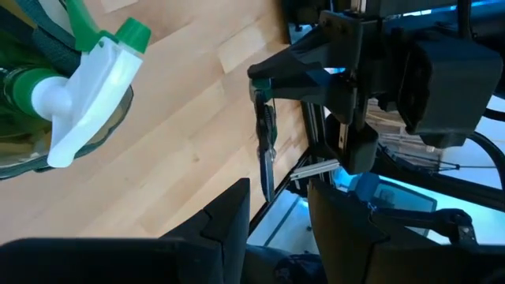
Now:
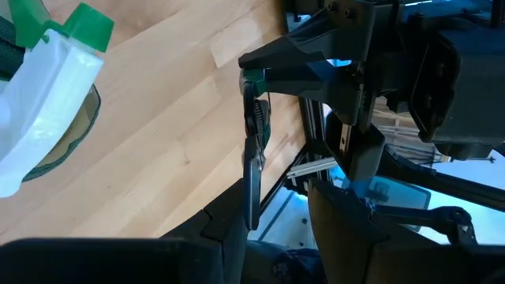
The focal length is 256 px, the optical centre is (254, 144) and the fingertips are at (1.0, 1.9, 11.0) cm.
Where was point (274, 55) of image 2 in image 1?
[278, 66]
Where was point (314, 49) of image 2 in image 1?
[312, 60]
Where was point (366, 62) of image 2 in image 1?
[358, 69]
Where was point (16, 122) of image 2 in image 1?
[75, 110]
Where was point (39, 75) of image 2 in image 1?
[94, 72]
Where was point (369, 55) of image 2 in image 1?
[360, 63]
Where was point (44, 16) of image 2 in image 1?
[96, 27]
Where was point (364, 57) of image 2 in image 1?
[355, 65]
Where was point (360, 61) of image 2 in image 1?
[352, 68]
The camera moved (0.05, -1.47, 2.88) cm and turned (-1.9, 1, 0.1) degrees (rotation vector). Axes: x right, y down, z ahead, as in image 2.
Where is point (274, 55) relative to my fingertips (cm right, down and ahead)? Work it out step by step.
Match in image 1: (278, 66)
Lens distortion: small
Corrected for the turn = (278, 66) rotated by (1.9, -1, -0.1) degrees = (274, 57)
Disparity in y = 57 - 55 = 2 px, too small to triangulate
Depth: about 16.4 cm
Right of the camera = (x - centre x) * depth / focal length = (274 - 254) * 16.4 / 256 = 1.3 cm
Down from the camera = (y - centre y) * depth / focal length = (55 - 144) * 16.4 / 256 = -5.7 cm
Offset = (right, down, depth) - fingertips = (1.3, -5.7, 16.4) - (1.0, 1.9, 11.0) = (0.3, -7.6, 5.4) cm
Between the fingers? no
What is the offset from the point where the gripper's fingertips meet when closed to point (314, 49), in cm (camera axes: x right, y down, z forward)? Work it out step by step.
Match in image 1: (312, 60)
Lens distortion: small
Corrected for the turn = (312, 60) rotated by (1.9, -1, -0.1) degrees = (308, 51)
Disparity in x = 308 - 314 = -6 px, too small to triangulate
Depth: about 16.0 cm
Right of the camera = (x - centre x) * depth / focal length = (314 - 254) * 16.0 / 256 = 3.8 cm
Down from the camera = (y - centre y) * depth / focal length = (49 - 144) * 16.0 / 256 = -5.9 cm
Offset = (right, down, depth) - fingertips = (3.8, -5.9, 16.0) - (1.0, 1.9, 11.0) = (2.8, -7.8, 5.0) cm
Between the fingers? no
